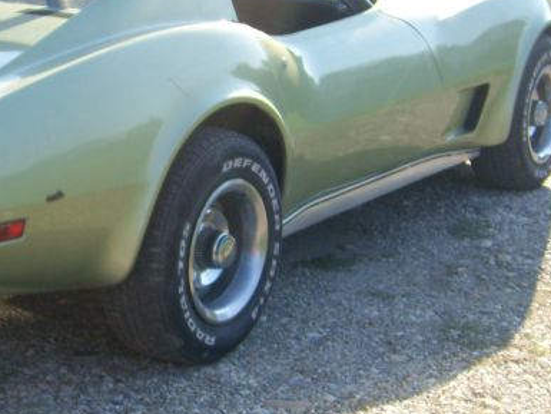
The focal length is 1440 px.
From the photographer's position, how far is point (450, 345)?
465 centimetres

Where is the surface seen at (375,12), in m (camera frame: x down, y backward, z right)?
(-0.73, -5.42, 0.37)

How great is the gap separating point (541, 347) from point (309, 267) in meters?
1.03

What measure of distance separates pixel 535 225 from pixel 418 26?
1.01 metres

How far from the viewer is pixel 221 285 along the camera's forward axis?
14.8 feet

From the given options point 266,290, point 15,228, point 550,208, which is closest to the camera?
point 15,228

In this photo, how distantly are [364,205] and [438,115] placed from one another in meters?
0.76

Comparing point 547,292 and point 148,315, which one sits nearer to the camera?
point 148,315

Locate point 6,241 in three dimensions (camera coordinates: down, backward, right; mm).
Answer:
(92, -3757, -708)

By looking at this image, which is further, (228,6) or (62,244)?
(228,6)

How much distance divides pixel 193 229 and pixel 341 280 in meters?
1.12

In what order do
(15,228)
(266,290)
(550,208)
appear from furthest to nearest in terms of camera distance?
(550,208)
(266,290)
(15,228)

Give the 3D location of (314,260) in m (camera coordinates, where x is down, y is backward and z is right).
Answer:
(0.20, -5.46, 0.14)

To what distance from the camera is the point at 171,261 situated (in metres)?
4.16

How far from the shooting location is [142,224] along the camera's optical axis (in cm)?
405

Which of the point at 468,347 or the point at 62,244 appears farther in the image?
the point at 468,347

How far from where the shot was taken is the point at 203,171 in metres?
4.23

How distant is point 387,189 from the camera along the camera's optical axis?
5424mm

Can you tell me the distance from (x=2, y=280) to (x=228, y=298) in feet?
2.88

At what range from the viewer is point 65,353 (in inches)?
176

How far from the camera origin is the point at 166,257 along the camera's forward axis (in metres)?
4.15

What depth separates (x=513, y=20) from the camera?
6.01 m

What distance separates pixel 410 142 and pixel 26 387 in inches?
74.6
